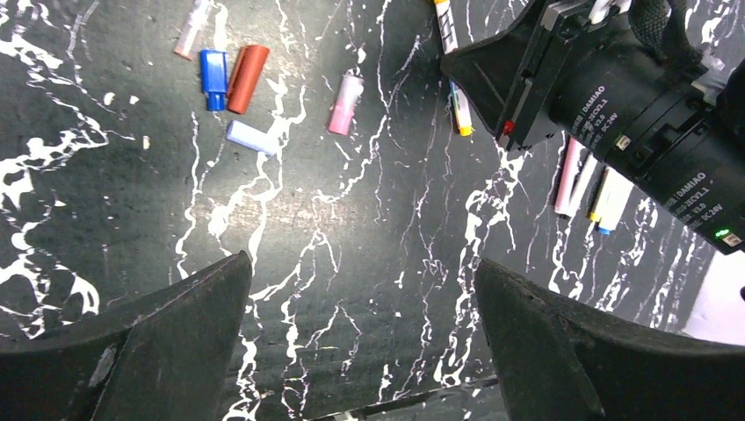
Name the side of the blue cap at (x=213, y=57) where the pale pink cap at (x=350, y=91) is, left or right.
Right.
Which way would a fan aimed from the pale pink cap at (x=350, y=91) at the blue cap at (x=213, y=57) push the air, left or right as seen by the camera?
Left.
